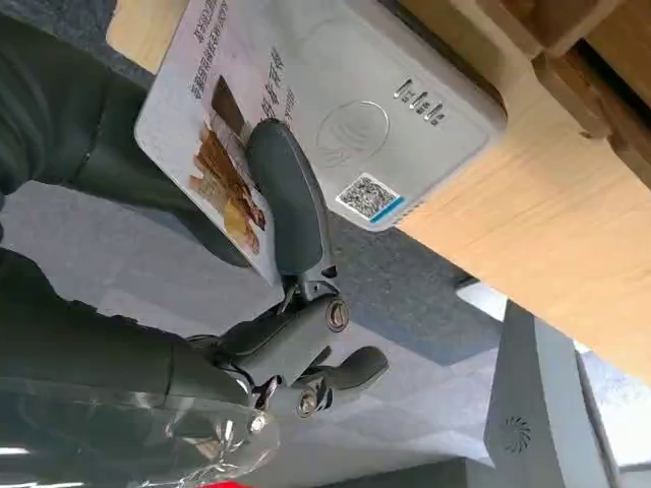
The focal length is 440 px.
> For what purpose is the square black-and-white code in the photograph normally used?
Scanning to access information
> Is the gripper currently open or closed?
The gripper is open, with its two fingers spread apart.
> Between the point at 388,133 and the pale wood bench at 581,225, which is further from where the shot was taken?
pale wood bench
> Which is closest to the camera between the spot at 149,239 and the spot at 408,451?
spot at 149,239
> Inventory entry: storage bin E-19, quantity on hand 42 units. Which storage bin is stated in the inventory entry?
The stated storage bin is E-19.
> Say the depth of the spot at 344,59. (in cm) Round it.
16
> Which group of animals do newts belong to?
Amphibians
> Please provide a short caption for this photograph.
Robotic gripper beside a printed white item
